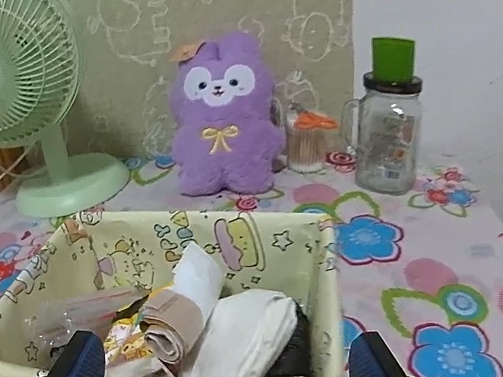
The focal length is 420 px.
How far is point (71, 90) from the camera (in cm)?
43.2
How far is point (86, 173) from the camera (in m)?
0.570
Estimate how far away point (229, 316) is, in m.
0.229
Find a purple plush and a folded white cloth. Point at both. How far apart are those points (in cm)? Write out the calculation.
Purple plush: pixel (223, 118), depth ≈ 49.3 cm
Folded white cloth: pixel (249, 342), depth ≈ 20.9 cm
Difference in the image plane ≈ 19.2 cm
Depth difference = 49.3 - 20.9 = 28.4 cm
Straight-line distance = √(difference in the image plane² + depth difference²) = √(19.2² + 28.4²) = 34.3 cm
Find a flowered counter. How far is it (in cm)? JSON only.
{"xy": [432, 281], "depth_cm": 34.9}
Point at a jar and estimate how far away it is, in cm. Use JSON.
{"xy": [388, 137], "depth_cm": 45.4}
